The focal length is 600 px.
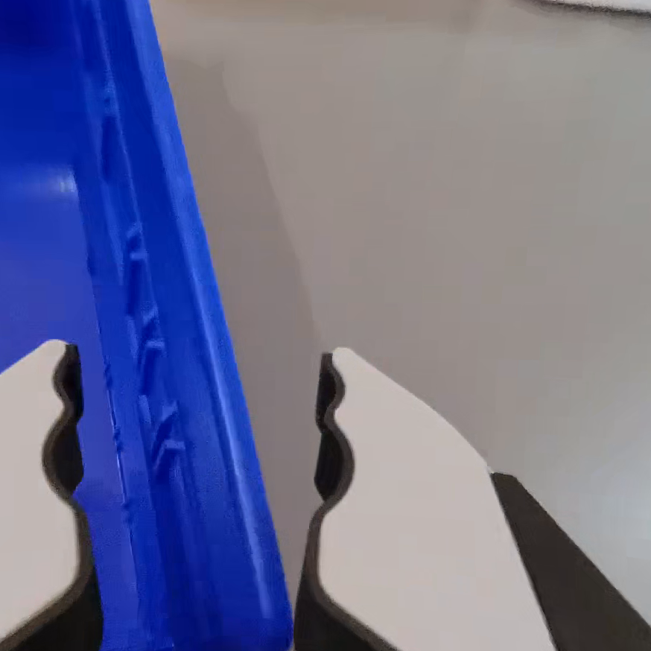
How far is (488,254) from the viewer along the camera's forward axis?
0.28 meters

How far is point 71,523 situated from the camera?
7.3cm

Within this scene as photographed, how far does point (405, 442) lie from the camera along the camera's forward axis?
0.326ft

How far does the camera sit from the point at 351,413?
0.347 feet

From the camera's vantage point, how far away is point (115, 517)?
0.17m

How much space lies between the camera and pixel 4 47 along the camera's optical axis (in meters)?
0.25

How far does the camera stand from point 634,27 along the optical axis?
0.41 m

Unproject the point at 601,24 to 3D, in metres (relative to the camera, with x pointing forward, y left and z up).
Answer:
(0.398, -0.147, 0.164)

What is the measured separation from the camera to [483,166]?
30.8 cm

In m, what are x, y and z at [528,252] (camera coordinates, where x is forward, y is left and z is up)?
(0.288, -0.083, 0.028)

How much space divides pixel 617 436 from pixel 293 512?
13.3 centimetres

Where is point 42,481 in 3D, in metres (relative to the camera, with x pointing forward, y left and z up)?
(0.080, 0.041, -0.023)

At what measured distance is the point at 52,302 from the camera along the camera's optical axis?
202 millimetres
